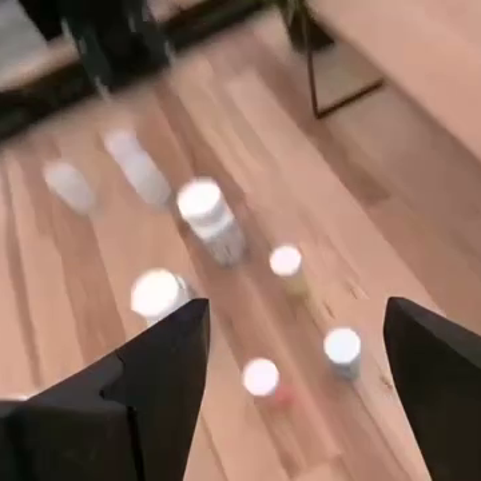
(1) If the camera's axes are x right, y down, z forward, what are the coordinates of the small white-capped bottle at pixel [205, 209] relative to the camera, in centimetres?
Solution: (-4.5, -3.1, 37.3)
